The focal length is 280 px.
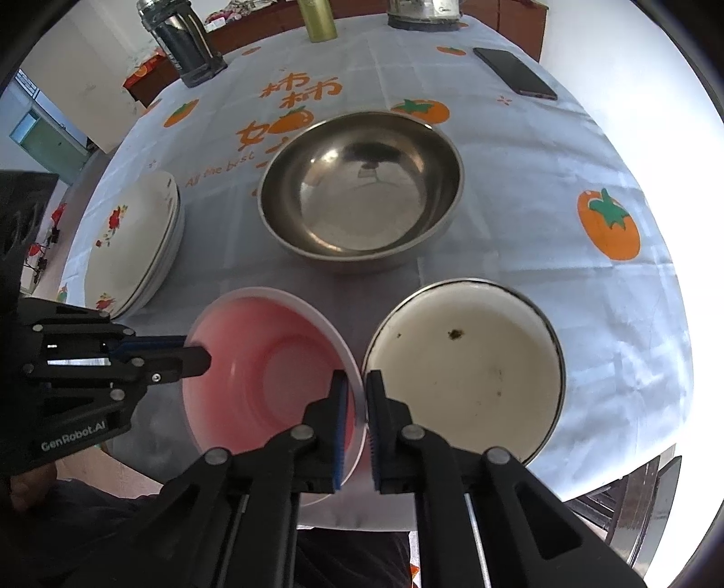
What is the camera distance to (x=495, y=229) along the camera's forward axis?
184 mm

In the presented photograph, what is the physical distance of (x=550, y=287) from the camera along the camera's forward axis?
165 mm

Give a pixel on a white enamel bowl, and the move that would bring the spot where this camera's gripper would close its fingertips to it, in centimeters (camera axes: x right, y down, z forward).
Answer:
(466, 367), offset (7.0, 0.0, 3.4)

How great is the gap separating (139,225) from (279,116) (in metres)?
0.22

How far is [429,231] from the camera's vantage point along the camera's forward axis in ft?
0.42

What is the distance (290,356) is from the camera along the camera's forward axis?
0.568 feet

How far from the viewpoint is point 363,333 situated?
0.597 ft

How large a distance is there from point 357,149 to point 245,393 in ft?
0.62

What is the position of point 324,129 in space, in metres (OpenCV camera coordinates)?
(-0.022, -0.133, 0.173)

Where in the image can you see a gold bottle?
(316,17)

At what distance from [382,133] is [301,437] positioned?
0.19 metres

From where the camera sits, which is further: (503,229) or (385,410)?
(503,229)

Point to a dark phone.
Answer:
(513, 73)

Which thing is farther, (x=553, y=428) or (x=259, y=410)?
(x=259, y=410)

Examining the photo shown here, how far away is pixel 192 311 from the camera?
0.21m

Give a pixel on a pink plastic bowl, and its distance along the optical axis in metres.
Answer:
[271, 370], 0.175 metres

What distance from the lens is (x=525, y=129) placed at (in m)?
0.21

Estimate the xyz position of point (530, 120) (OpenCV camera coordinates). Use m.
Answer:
(0.200, -0.215, 0.211)

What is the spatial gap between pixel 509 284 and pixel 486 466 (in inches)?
5.69

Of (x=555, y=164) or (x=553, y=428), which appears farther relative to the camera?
(x=555, y=164)

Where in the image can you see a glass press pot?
(180, 40)

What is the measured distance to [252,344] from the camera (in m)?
0.16

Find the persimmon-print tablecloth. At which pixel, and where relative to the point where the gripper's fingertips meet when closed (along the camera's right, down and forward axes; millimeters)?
(543,190), offset (165, -141, 56)
